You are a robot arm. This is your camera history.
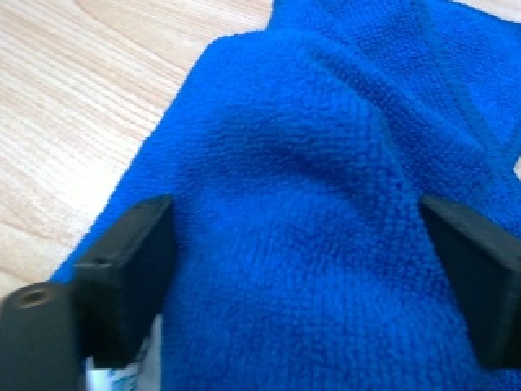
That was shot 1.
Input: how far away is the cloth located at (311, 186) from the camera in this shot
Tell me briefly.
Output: I'd estimate 9 cm.
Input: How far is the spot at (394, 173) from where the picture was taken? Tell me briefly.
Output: Around 8 cm.
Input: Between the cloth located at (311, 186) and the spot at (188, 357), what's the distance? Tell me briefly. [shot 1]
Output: Looks like 5 cm.
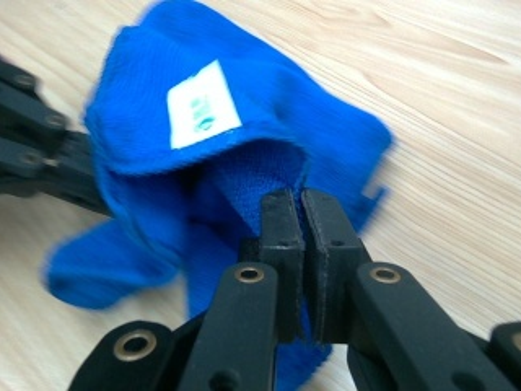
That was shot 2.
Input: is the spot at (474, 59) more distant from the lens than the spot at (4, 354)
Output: yep
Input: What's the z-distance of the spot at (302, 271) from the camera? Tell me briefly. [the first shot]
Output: Roughly 8 cm.
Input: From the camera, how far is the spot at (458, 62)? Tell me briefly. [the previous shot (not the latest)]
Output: Close to 13 cm.
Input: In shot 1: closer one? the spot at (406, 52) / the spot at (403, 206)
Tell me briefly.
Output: The spot at (403, 206) is in front.
